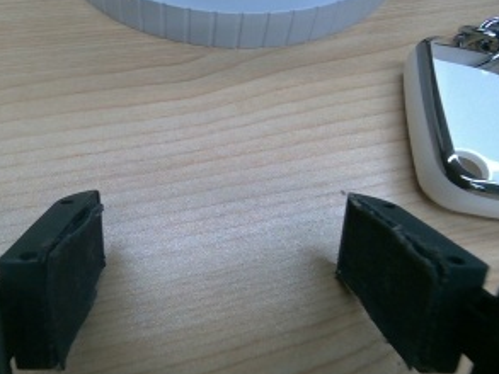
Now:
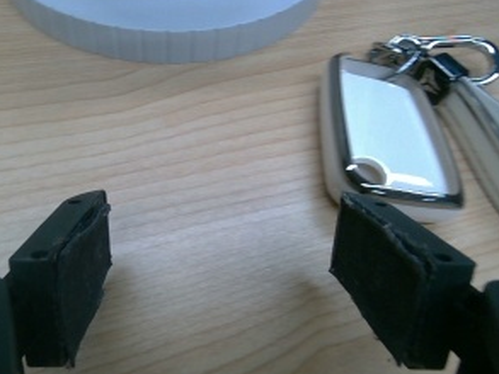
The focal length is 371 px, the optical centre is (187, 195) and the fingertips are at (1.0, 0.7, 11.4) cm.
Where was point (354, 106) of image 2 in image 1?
[449, 95]
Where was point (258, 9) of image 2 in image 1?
out of view
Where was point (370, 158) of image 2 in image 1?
[468, 151]
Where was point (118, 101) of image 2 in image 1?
[188, 86]
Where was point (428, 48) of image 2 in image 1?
out of view
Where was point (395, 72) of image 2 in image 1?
[491, 58]
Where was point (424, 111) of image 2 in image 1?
out of view
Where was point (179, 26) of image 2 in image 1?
[255, 8]
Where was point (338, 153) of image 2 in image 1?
[434, 145]
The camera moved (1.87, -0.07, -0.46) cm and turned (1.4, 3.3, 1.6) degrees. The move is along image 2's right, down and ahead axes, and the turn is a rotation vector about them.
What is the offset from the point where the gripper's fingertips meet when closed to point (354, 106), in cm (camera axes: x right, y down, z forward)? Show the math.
Same point in image 1: (449, 95)
Lens distortion: small
Without the rotation = (449, 95) rotated by (-1.4, -3.3, -1.6) degrees = (414, 102)
Disparity in x = 414 - 354 = 60 px
Pixels from centre = 414 - 187 = 227 px
Depth = (focal length × move right - pixels from centre × move ahead) / disparity = (371 × 1.87 - 227 × (-0.46)) / 60 = (693.77 - (-104.42)) / 60 = 798.19 / 60 = 13.3 cm
Right of the camera = (x - centre x) × depth / focal length = (354 - 187) × 13.3 / 371 = 6.0 cm
Down from the camera = (y - centre y) × depth / focal length = (106 - 195) × 13.3 / 371 = -3.2 cm
Offset = (right, down, depth) - fingertips = (6.0, -3.2, 13.3) - (1.0, 0.7, 11.4) = (5.0, -3.9, 1.9) cm
Between the fingers? no
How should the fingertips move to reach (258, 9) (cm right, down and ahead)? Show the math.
Same point in image 1: out of view, so can't triangulate
Depth by eye ≈ 15.9 cm
Right of the camera = (x - centre x) × depth / focal length = (258 - 187) × 15.9 / 371 = 3.0 cm
Down from the camera = (y - centre y) × depth / focal length = (9 - 195) × 15.9 / 371 = -8.0 cm
Offset = (right, down, depth) - fingertips = (3.0, -8.0, 15.9) - (1.0, 0.7, 11.4) = (2.0, -8.7, 4.5) cm
Between the fingers? no
